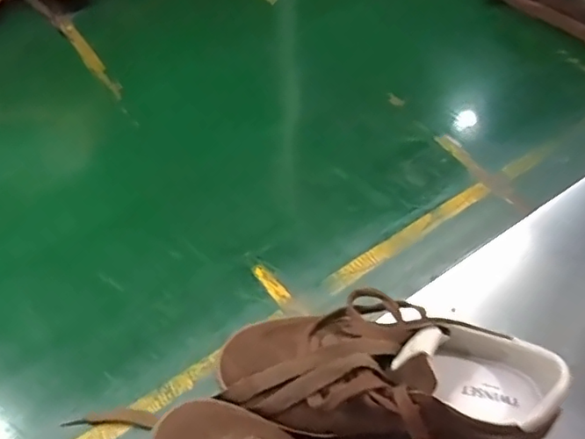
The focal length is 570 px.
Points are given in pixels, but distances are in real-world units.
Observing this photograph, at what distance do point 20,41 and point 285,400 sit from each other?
2.781 feet

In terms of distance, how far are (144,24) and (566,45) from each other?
0.718 metres

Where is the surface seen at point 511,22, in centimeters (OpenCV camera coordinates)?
(35.2, -31.7, 90.1)

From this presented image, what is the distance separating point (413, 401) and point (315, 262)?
24.4 centimetres

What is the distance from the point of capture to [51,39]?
3.190 ft

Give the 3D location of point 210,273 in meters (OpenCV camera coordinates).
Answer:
(-0.084, 0.055, 0.589)

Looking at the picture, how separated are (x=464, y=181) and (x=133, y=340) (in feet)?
1.332

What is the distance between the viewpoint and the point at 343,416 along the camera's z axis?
42.2cm

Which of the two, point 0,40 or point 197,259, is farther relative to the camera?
point 0,40

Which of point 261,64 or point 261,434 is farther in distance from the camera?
point 261,64

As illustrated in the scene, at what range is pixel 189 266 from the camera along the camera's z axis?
586 millimetres

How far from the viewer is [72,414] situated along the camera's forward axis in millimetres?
500

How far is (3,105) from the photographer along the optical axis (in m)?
1.080

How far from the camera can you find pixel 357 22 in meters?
1.211

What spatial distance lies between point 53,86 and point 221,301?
0.701m

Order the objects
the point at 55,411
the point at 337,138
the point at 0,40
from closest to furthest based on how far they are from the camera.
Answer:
the point at 55,411, the point at 337,138, the point at 0,40

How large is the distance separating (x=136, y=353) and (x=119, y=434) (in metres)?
0.075

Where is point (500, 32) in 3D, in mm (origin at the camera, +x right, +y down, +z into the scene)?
(344, -309, 929)

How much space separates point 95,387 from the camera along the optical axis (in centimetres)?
51.8

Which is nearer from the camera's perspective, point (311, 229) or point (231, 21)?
point (311, 229)

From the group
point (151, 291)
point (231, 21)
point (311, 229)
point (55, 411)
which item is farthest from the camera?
point (231, 21)

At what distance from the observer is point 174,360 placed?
0.534 m

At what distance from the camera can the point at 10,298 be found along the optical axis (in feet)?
4.110
